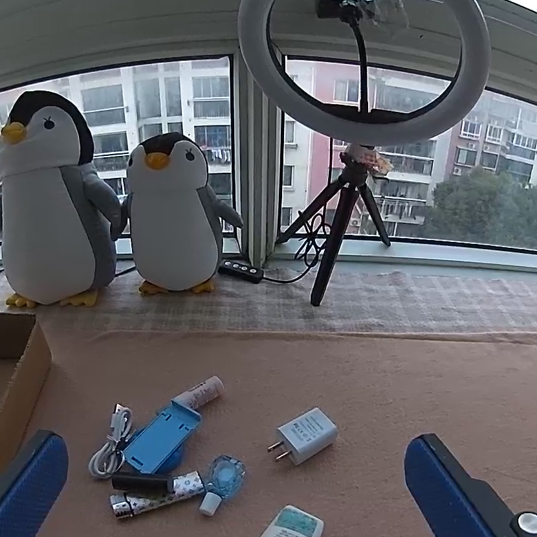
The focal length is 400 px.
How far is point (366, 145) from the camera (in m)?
0.42
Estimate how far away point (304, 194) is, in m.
0.60
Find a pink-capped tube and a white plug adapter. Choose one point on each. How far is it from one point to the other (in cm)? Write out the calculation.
Pink-capped tube: pixel (201, 390), depth ≈ 39.2 cm
White plug adapter: pixel (306, 435), depth ≈ 34.4 cm
Offset across the image ≈ 10.3 cm
Depth offset = 39.2 - 34.4 = 4.8 cm
Distance = √(offset across the image² + depth offset²) = √(10.3² + 4.8²) = 11.4 cm
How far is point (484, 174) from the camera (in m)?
0.55
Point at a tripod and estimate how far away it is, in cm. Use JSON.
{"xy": [363, 83], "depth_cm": 36.1}
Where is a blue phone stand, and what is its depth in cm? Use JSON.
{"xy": [163, 440], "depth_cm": 34.5}
